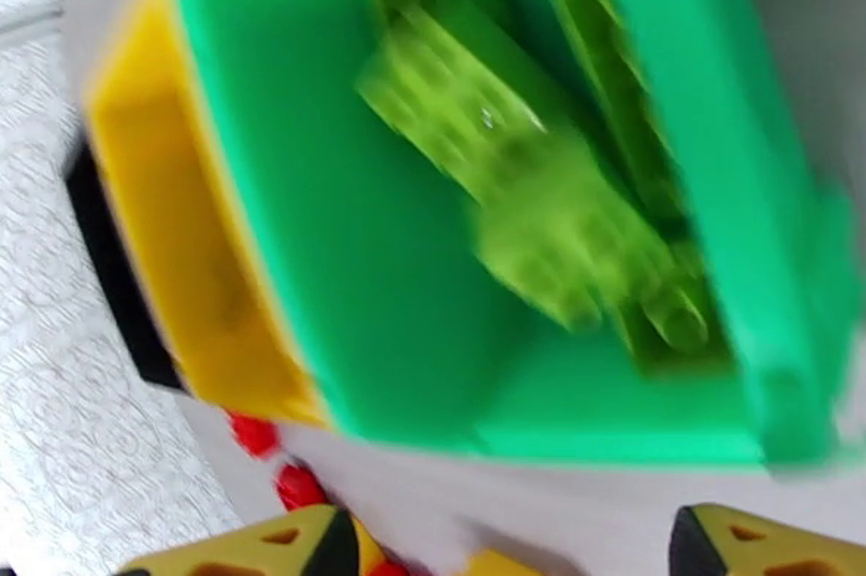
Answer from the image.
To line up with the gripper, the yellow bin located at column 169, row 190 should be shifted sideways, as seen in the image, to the right.
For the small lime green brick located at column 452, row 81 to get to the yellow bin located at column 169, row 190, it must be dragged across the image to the left.
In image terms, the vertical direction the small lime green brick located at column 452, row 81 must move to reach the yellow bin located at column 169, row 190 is down.
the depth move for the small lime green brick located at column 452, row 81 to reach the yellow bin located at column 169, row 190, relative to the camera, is farther
